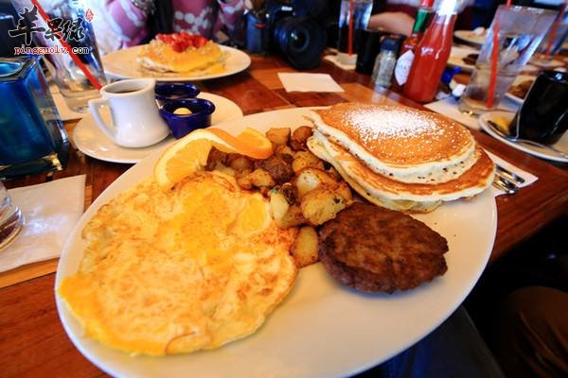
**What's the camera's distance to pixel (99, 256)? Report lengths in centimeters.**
Around 21.5 cm.

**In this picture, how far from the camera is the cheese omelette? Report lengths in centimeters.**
Around 21.5 cm.

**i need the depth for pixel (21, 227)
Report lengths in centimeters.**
Around 24.5 cm.

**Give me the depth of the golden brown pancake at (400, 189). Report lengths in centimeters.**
Around 27.9 cm.

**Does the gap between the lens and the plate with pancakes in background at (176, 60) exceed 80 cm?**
No.

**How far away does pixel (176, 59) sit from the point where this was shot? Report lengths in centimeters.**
Around 51.1 cm.

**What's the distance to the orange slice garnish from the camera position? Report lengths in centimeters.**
Around 29.5 cm.

